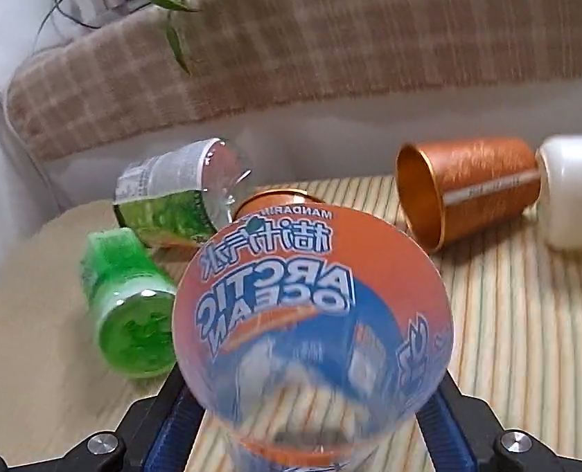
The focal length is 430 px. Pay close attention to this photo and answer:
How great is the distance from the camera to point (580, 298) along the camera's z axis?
0.21m

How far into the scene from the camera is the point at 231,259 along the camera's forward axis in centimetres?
9.0

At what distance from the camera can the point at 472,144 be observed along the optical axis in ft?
0.83

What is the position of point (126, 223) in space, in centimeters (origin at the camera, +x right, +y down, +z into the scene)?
(-13.5, -1.1, 33.3)

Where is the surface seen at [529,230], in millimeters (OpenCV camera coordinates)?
(164, -5, 261)

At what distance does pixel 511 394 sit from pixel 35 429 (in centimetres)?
31.1

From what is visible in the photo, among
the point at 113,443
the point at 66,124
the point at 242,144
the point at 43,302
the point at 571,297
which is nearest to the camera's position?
the point at 113,443

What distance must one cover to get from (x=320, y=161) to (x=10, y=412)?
0.37 m

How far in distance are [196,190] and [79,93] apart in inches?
11.06

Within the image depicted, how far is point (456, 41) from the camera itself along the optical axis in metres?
0.30

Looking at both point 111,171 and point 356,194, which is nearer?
point 356,194

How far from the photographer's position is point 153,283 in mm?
242

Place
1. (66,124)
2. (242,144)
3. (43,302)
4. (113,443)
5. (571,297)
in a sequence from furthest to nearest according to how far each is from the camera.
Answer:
1. (66,124)
2. (242,144)
3. (43,302)
4. (571,297)
5. (113,443)

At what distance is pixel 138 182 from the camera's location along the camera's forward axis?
32.3 cm

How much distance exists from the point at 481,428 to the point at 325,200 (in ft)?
0.95

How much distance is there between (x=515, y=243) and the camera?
25.7cm

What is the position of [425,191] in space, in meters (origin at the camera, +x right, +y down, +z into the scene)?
(0.094, -0.032, 0.287)

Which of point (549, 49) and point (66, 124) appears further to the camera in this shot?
point (66, 124)

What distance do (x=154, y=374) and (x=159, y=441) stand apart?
0.19 m

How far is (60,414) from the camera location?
0.833ft

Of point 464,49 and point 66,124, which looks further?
point 66,124

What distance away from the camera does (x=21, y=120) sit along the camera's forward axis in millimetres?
502

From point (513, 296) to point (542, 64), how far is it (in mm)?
203
